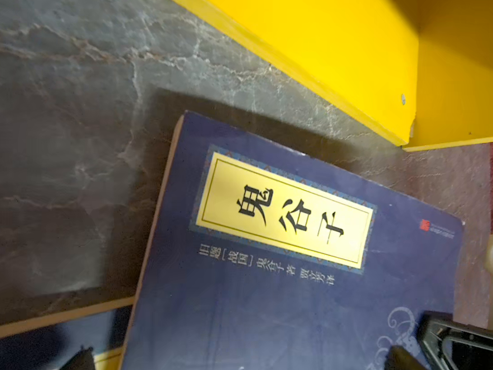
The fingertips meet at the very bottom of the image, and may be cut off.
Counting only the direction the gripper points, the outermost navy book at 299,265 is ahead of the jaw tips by 0.049 m.
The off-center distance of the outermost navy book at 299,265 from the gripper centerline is 0.028 m right.
